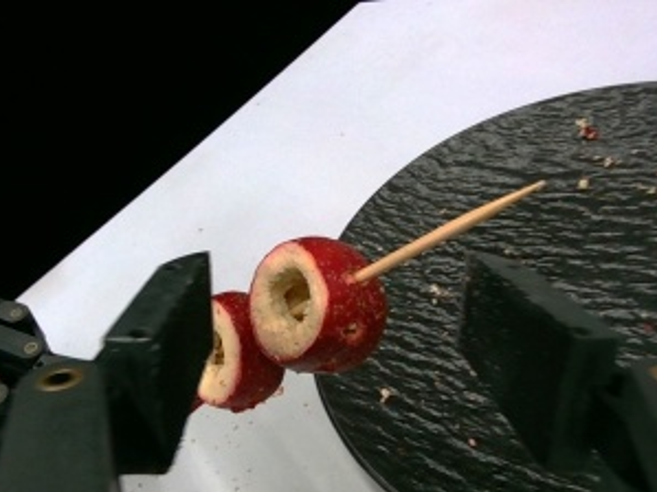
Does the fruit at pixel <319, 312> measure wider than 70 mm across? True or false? false
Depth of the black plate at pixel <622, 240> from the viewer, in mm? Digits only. 182
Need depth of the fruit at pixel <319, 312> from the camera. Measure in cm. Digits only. 10.8
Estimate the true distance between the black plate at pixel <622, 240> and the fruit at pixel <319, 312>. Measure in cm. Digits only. 14.2
